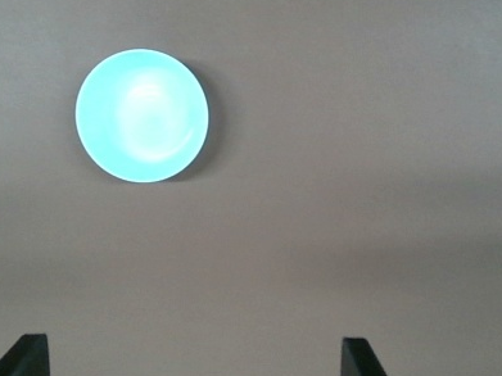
Should you shift left or right to be lined up with the blue bowl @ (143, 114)?
A: left
B: right
A

Which direction, up or down in its own view, must the hand go to point right at the blue bowl?
A: down
B: up
B

how far do I still have to push forward to be even with the blue bowl
A: 329 millimeters
B: 1762 millimeters
C: 576 millimeters
D: 1007 millimeters
A

